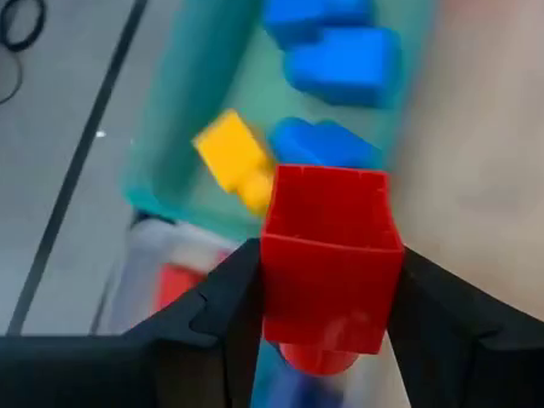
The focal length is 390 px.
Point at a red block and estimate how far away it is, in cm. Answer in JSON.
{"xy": [329, 266], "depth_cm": 8.7}
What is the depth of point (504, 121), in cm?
19.8
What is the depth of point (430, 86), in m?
0.215
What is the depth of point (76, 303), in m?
1.352
